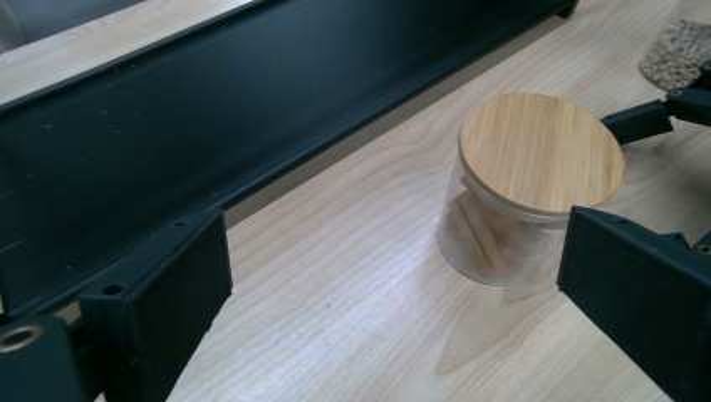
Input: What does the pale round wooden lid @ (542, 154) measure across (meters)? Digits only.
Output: 0.061
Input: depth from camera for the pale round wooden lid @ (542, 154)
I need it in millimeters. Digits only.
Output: 138
